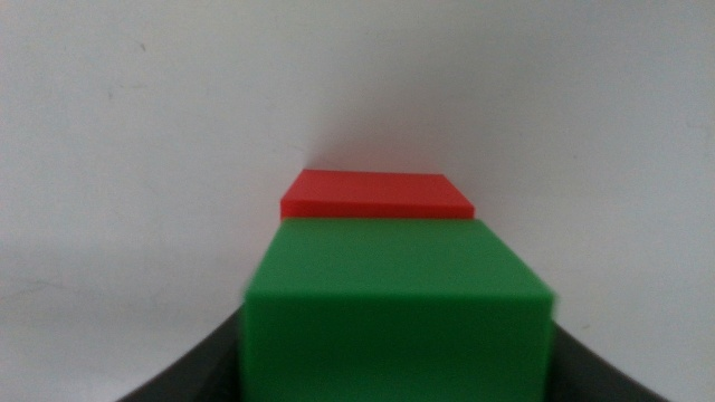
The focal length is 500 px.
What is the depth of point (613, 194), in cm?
17.2
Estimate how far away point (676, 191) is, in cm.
17.1
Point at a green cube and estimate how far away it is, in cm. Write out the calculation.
Pixel: (398, 306)
Edge pixels: (242, 310), (551, 310)
Span in pixels = 551 - 242 = 309 px
Actual span: about 5.2 cm
Depth = focal length * actual span / span in pixels = 500 * 5.2 / 309 = 8.4 cm
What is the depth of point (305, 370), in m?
0.082
